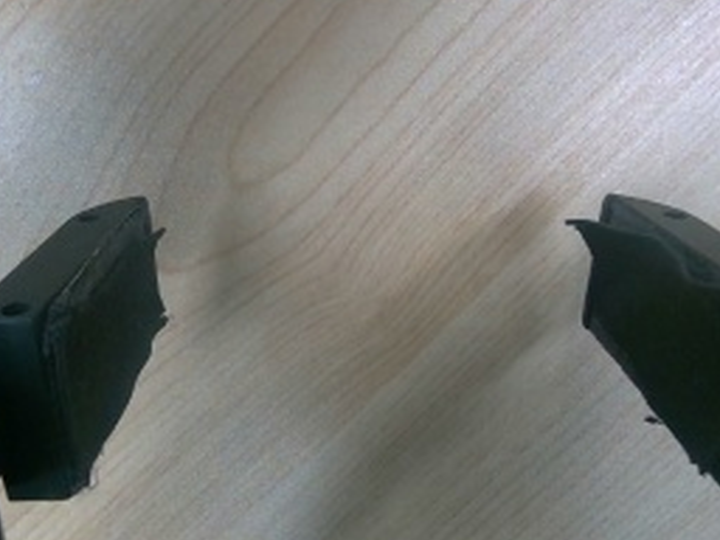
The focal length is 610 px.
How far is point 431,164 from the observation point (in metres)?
0.11

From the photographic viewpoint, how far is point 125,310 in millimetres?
87

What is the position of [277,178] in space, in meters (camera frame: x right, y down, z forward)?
(-0.015, -0.017, 0.111)

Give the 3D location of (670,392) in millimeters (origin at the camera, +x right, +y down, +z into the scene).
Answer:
(41, 16, 84)

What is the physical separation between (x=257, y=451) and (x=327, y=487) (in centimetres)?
1.6

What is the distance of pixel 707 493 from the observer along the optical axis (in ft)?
0.41

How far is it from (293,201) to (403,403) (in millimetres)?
45

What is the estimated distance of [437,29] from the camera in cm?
10.6

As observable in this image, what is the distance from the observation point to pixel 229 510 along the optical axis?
12.4cm

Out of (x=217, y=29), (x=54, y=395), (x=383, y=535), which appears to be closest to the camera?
(x=54, y=395)

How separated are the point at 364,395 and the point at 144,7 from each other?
0.08m

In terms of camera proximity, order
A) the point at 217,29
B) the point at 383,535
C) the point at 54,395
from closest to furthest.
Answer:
the point at 54,395, the point at 217,29, the point at 383,535

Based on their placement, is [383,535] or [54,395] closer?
[54,395]

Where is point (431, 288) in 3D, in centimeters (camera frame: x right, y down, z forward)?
(1.3, 0.3, 11.5)

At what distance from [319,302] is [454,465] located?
0.140 ft

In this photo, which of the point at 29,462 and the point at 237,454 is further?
the point at 237,454

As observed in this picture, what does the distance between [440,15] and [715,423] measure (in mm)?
75

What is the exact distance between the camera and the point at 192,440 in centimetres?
12.1

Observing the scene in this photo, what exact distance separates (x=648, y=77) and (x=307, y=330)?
0.08 meters

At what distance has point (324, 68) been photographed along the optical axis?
0.11m

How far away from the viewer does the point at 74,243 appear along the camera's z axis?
0.269 feet

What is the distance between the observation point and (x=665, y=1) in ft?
0.35
